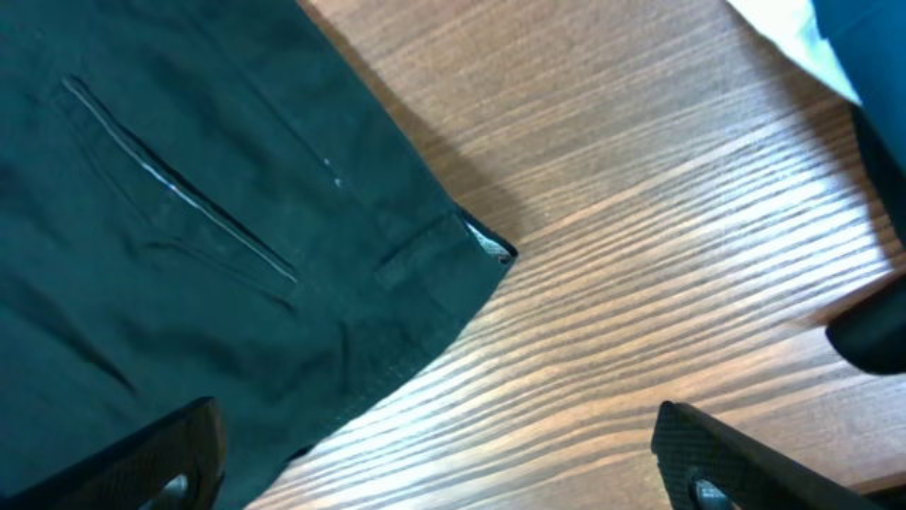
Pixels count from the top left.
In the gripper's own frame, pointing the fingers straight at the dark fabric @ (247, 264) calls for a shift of 10 cm left and 3 cm down.
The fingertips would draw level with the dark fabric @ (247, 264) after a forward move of 13 cm.
